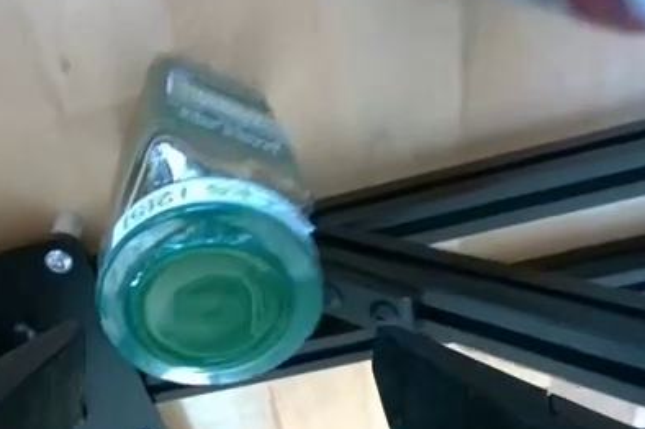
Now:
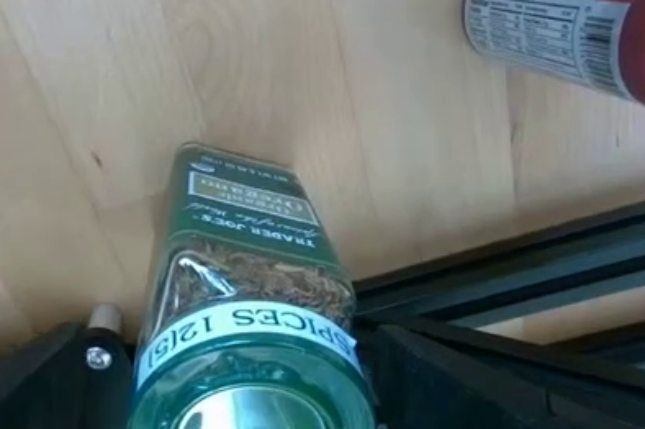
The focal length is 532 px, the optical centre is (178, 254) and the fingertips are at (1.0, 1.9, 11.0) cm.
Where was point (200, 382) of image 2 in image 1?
[171, 243]
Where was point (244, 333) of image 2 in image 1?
[216, 201]
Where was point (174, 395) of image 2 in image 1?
[145, 254]
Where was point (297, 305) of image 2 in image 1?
[263, 187]
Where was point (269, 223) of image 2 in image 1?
[238, 129]
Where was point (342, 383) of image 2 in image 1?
[297, 254]
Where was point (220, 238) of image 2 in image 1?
[193, 134]
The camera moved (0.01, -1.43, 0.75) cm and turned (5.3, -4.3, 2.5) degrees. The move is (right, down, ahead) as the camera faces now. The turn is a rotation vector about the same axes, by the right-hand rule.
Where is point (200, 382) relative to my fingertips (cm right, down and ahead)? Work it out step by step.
Match in image 1: (171, 243)
Lens distortion: small
Without the rotation = (171, 243) rotated by (-5.3, 4.3, -2.5) degrees = (212, 292)
Parallax in y = 292 − 382 = -90 px
Pixels from centre = 292 − 254 = 38 px
Depth = (focal length × move down − pixels from centre × move ahead) / parallax = (532 × (-1.43) − 38 × 0.75) / (-90) = (-760.76 − 28.5) / (-90) = -789.26 / (-90) = 8.8 cm
Right of the camera = (x − centre x) × depth / focal length = (200 − 178) × 8.8 / 532 = 0.4 cm
Down from the camera = (y − centre y) × depth / focal length = (382 − 254) × 8.8 / 532 = 2.1 cm
From the fingertips = (right, down, depth) − fingertips = (0.4, 2.1, 8.8) − (1.0, 1.9, 11.0) = (-0.6, 0.2, -2.2) cm
Between the fingers? yes
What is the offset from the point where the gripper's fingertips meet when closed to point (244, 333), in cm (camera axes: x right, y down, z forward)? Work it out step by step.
Match in image 1: (216, 201)
Lens distortion: small
Without the rotation = (216, 201) rotated by (-5.3, 4.3, -2.5) degrees = (255, 248)
Parallax in y = 248 − 333 = -85 px
Pixels from centre = 248 − 254 = -6 px
Depth = (focal length × move down − pixels from centre × move ahead) / parallax = (532 × (-1.43) − (-6) × 0.75) / (-85) = (-760.76 − (-4.5)) / (-85) = -756.26 / (-85) = 8.9 cm
Right of the camera = (x − centre x) × depth / focal length = (244 − 178) × 8.9 / 532 = 1.1 cm
Down from the camera = (y − centre y) × depth / focal length = (333 − 254) × 8.9 / 532 = 1.3 cm
From the fingertips = (right, down, depth) − fingertips = (1.1, 1.3, 8.9) − (1.0, 1.9, 11.0) = (0.1, -0.6, -2.1) cm
Between the fingers? maybe
